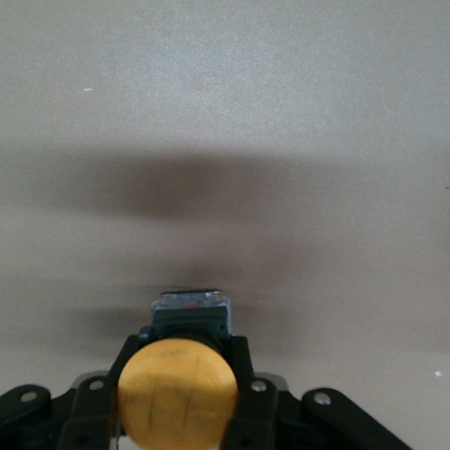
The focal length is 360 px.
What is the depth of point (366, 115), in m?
0.17
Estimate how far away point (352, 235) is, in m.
0.18
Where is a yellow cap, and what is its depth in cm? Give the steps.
Location: (176, 388)
Edges: (118, 394), (236, 394)
Apparent span = 236 − 118 = 118 px
Physical span ≈ 3.7 cm
Depth = focal length × physical span ÷ apparent span = 360 × 3.7 ÷ 118 = 11.3 cm
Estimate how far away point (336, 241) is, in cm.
18.2
